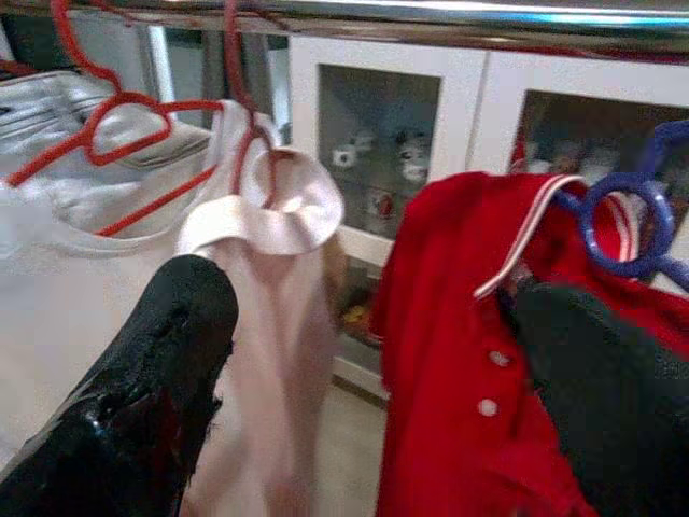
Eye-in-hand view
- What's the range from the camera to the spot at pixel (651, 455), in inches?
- 2.5 in.
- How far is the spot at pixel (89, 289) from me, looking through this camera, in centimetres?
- 29.7 cm.
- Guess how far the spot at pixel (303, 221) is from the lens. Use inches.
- 11.6 in.
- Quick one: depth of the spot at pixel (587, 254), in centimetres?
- 20.2 cm.
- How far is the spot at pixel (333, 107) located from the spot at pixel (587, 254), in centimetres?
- 69.8 cm.
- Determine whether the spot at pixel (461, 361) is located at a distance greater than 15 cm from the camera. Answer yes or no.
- Yes.
